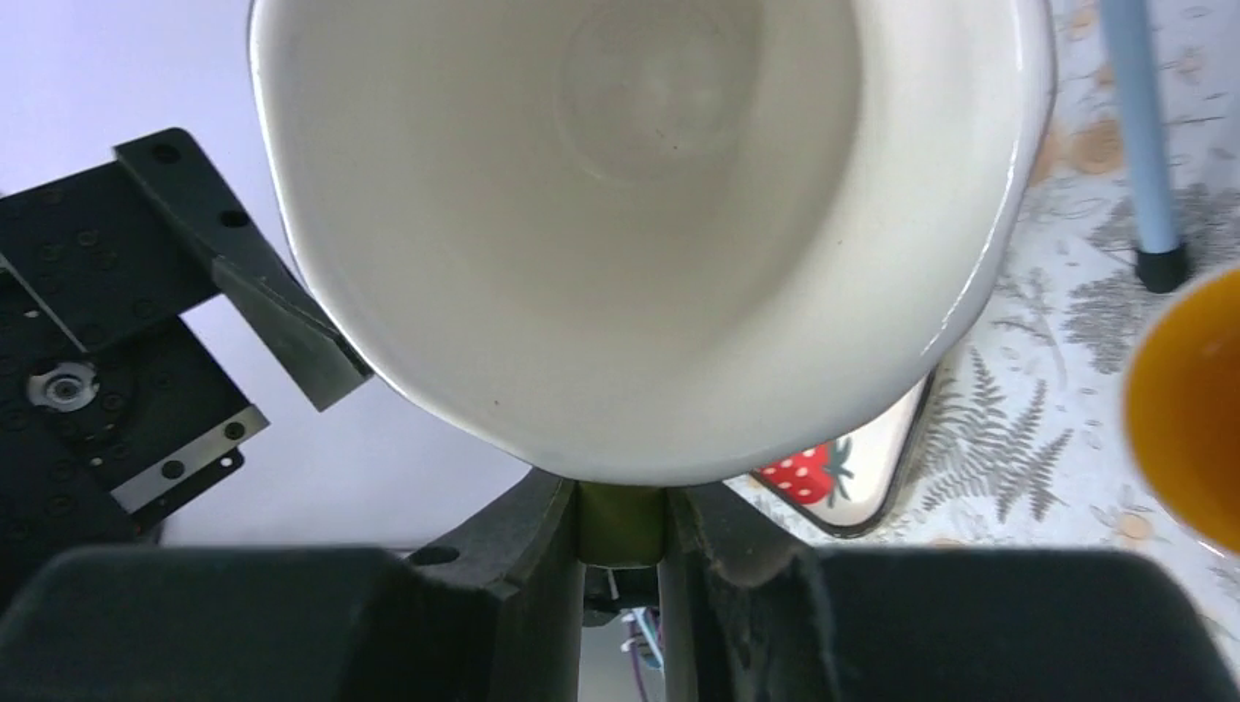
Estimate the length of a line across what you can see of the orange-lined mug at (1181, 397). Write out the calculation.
Real size: about 6.7 cm
Endpoints: (1181, 291), (1181, 522)
Size in pixels = 522 - 291 = 231 px
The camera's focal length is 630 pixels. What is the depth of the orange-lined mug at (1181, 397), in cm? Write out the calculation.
Depth = focal length * real size / size in pixels = 630 * 6.7 / 231 = 18.3 cm
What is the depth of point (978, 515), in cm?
34.5
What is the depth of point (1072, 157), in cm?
32.1
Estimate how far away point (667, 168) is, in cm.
12.1
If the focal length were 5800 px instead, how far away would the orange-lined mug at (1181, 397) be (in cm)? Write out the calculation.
Depth = focal length * real size / size in pixels = 5800 * 6.7 / 231 = 168.2 cm
